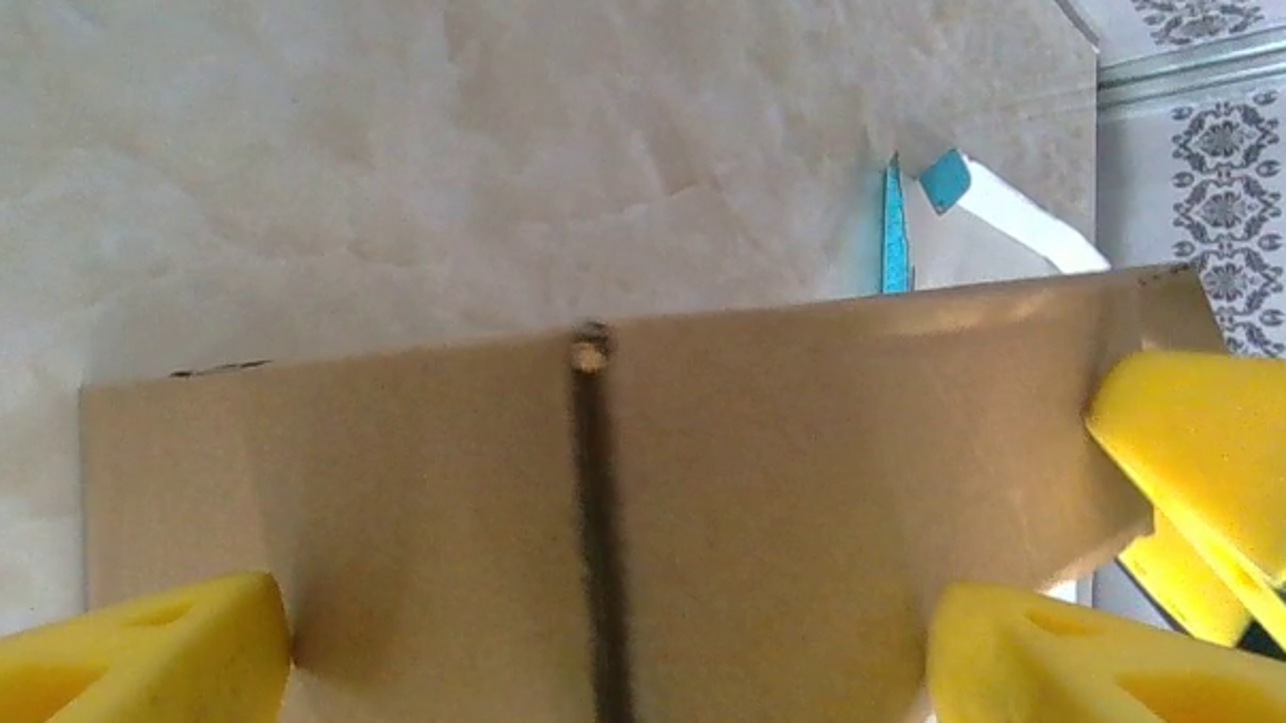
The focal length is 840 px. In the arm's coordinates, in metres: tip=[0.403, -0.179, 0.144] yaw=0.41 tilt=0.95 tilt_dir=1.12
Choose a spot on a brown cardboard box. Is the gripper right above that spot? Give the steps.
Brown cardboard box: pixel (824, 461)
Where the gripper would land: (607, 620)
Error right in the image ≈ 0.008 m
Error up in the image ≈ 0.018 m
Image right, in the arm's axes = (cos(yaw), sin(yaw)) = (cos(0.41), sin(0.41)) = (0.917, 0.399)
Image up, in the arm's axes = (-sin(yaw), cos(yaw)) = (-0.399, 0.917)
Move = error right * image right + error up * image up = 0.008 * (0.917, 0.399) + 0.018 * (-0.399, 0.917) = (0.000, 0.020) m
Target = tip + move = (0.403, -0.179) + (0.000, 0.020) = (0.403, -0.159) m
Distance to move = sqrt(0.000^2 + 0.020^2) = 0.02000 m
Lined up (within 0.02 m)? 0.02000 >= 0.02, so no
